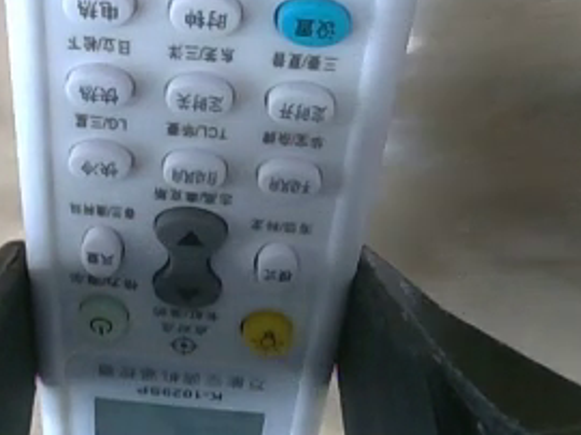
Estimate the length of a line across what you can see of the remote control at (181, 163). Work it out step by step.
True span ≈ 4.7 cm
Opposite edges: (19, 148), (374, 182)
Span in pixels = √((374 - 19)² + (182 - 148)²) = 357 px
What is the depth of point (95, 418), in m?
0.143
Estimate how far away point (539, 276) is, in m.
0.151
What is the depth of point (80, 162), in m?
0.112
